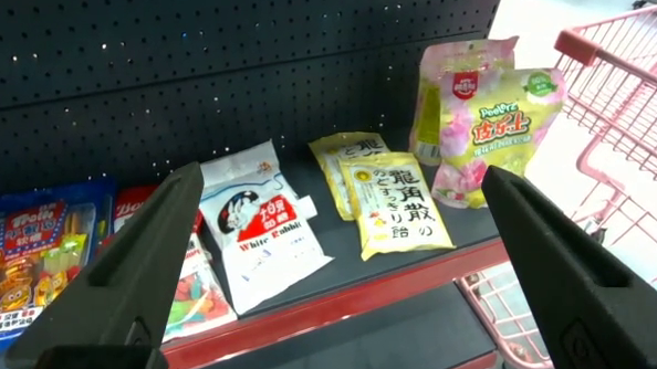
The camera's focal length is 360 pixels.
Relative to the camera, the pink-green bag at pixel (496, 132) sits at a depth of 509 mm.
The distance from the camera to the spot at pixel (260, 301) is 446 mm.
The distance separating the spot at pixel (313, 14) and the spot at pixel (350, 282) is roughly 383 mm.
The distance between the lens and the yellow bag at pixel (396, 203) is 541 mm.
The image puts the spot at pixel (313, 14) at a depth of 531 mm.
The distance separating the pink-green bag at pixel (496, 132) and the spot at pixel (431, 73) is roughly 121 mm.
